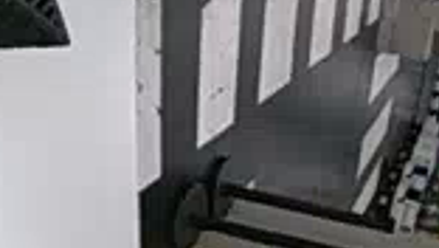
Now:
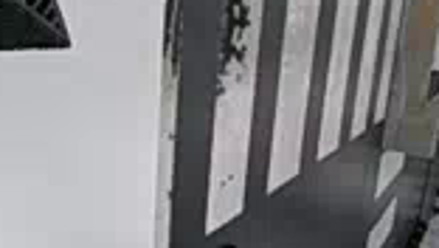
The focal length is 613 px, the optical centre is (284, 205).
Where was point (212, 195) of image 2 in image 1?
[202, 108]
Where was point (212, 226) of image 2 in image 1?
[203, 139]
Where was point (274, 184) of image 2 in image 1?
[265, 93]
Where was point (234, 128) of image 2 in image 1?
[222, 38]
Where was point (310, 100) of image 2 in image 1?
[301, 4]
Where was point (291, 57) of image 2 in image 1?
out of view
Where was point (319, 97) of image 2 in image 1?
[310, 0]
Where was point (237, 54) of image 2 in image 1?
out of view
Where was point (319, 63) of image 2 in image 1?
out of view
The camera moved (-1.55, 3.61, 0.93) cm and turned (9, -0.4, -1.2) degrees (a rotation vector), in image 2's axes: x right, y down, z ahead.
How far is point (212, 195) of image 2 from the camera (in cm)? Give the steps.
Match in image 1: (202, 108)
Lens distortion: small
Corrected for the turn = (202, 108) rotated by (-9, 0.4, 1.2) degrees = (208, 204)
Disparity in y = 204 - 195 = 9 px, too small to triangulate
Depth ≈ 270.5 cm
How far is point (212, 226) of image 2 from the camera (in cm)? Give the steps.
Match in image 1: (203, 139)
Lens distortion: small
Corrected for the turn = (203, 139) rotated by (-9, 0.4, 1.2) degrees = (208, 234)
Disparity in y = 234 - 226 = 8 px, too small to triangulate
Depth ≈ 277.7 cm
